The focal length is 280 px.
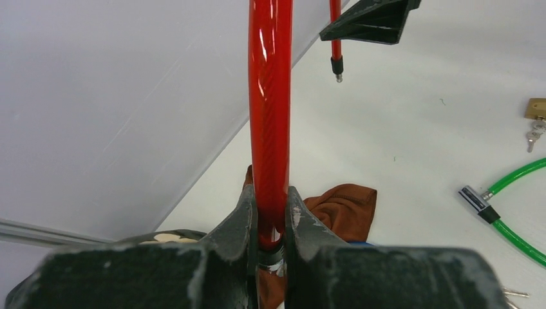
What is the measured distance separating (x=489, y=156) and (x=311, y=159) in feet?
1.024

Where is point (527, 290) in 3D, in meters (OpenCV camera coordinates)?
(0.314, 0.170, 0.347)

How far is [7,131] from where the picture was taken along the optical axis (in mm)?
511

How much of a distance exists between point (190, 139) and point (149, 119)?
0.119m

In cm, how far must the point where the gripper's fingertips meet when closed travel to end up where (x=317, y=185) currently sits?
43.1

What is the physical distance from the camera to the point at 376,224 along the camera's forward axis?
0.476 m

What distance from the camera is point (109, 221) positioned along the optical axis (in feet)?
2.360

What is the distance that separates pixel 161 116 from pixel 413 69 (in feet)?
1.870

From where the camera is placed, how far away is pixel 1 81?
475mm

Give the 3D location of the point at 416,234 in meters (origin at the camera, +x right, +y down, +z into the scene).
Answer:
(0.220, 0.125, 0.438)

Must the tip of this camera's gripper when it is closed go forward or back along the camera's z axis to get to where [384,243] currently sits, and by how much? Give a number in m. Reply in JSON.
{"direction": "forward", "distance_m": 0.308}

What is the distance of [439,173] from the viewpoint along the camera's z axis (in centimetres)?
45.7

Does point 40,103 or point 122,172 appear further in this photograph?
point 122,172

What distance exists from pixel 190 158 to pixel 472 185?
0.641 meters

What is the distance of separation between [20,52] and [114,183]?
12.68 inches

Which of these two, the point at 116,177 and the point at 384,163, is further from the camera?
the point at 116,177

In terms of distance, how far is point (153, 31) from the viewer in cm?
56.6

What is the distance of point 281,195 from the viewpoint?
107mm

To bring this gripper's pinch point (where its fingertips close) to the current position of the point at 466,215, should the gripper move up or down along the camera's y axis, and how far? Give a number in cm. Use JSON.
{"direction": "down", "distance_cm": 7.1}

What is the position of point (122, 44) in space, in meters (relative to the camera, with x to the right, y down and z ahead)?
(-0.307, -0.221, 0.547)

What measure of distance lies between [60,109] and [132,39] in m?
0.198

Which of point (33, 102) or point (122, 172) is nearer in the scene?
point (33, 102)

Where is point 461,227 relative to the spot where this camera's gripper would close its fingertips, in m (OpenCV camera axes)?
(0.276, 0.089, 0.261)

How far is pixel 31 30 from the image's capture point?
0.465 metres

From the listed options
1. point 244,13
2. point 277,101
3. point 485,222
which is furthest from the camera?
point 244,13

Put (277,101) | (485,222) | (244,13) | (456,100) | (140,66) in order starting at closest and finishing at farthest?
(277,101) → (485,222) → (456,100) → (140,66) → (244,13)

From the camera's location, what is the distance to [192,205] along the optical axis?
0.744 metres
